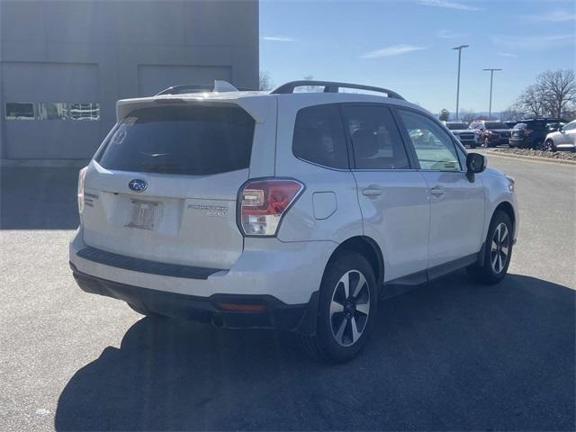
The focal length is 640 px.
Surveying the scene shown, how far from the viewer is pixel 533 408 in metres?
3.88

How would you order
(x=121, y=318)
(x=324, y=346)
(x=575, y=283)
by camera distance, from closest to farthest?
(x=324, y=346), (x=121, y=318), (x=575, y=283)

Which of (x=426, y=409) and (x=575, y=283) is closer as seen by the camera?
(x=426, y=409)

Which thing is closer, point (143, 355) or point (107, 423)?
point (107, 423)

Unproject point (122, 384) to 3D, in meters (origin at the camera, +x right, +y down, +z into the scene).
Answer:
(-1.06, 1.09, 4.09)

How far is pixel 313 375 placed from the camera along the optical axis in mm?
4281

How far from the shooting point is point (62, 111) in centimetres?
1872

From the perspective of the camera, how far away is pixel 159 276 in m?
4.00

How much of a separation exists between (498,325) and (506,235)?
1.64 metres

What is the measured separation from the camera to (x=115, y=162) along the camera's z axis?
4.51m

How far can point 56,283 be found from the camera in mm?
6395

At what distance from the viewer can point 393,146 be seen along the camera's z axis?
5102 mm

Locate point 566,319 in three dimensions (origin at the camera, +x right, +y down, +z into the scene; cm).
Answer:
(241, 90, 550)

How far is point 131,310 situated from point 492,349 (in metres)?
3.02

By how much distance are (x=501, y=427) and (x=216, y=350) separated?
6.73 ft

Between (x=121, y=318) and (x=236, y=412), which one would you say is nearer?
(x=236, y=412)

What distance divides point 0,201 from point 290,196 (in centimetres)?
991

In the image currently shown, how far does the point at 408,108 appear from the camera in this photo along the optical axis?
5.42 metres

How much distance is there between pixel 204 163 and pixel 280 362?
1523mm

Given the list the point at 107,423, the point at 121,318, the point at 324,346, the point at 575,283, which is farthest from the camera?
the point at 575,283

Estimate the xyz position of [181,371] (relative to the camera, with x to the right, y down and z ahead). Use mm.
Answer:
(-724, 1054, 4316)

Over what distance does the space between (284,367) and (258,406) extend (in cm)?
61

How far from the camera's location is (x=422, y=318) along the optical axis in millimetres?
5535
